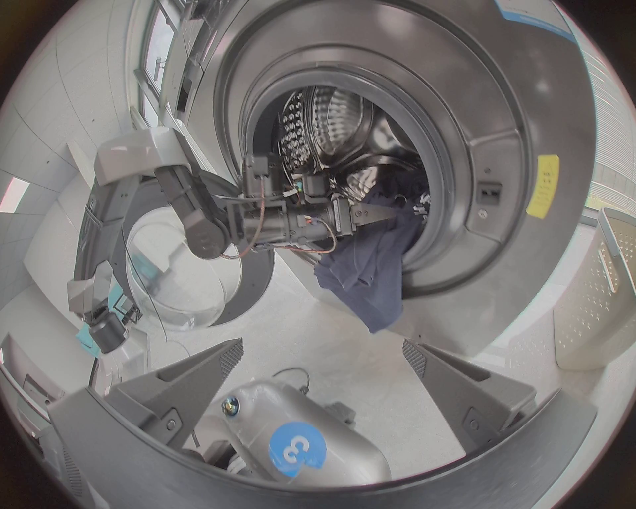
Depth of the surface at (x=292, y=380) from the viewer?
A) 30.0 inches
B) 19.6 inches
B)

how far is the surface at (x=322, y=115) from the surface at (x=238, y=182) in real life
A) 22.7 inches
B) 42.5 inches
C) 12.2 inches
D) 6.5 inches
C)

Taking the surface at (x=322, y=115) as the reference, how far behind it is the surface at (x=177, y=337) in depth?
A) 21.1 inches
B) 9.8 inches
A)

Which has more distance from the camera: the surface at (x=238, y=182) or the surface at (x=318, y=136)?
A) the surface at (x=238, y=182)
B) the surface at (x=318, y=136)
B)

Based on this photo, what's the distance between the surface at (x=318, y=136) and the surface at (x=409, y=192)?
A) 38.1 inches
B) 22.5 inches
C) 13.2 inches
C)

Camera-to-surface at (x=409, y=192) range?
A) 3.4 inches
B) 6.5 inches
C) 12.4 inches
C)

